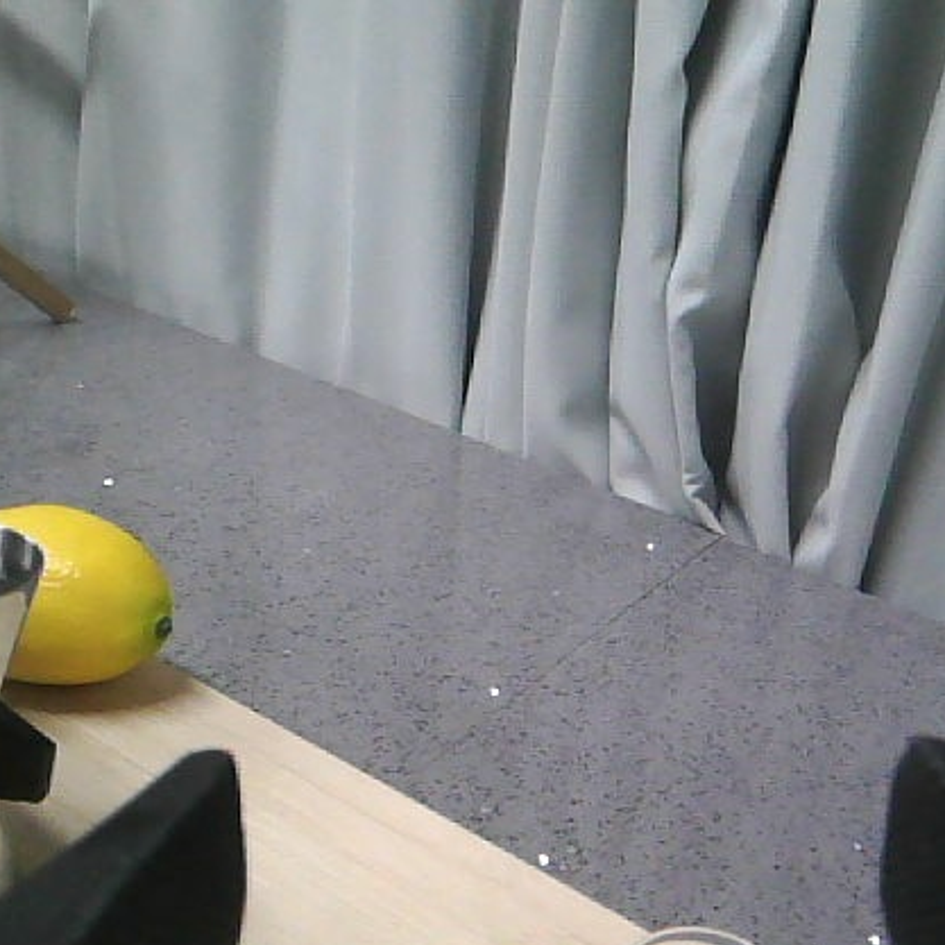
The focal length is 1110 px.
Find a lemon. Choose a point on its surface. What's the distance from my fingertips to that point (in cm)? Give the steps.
Where the fingertips would meet: pixel (587, 821), depth ≈ 11.7 cm
Lemon: pixel (103, 601), depth ≈ 38.8 cm
Ahead = object depth - fingertip depth = 38.8 - 11.7 = 27.1 cm
Right of the fingertips ≈ -16.7 cm
Down from the fingertips ≈ -0.3 cm
Total distance = √(ahead² + right² + down²) = √(27.1² + (-16.7)² + (-0.3)²) = 31.8 cm
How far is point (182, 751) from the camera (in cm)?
39.7
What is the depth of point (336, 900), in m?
0.347
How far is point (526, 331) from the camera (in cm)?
69.5
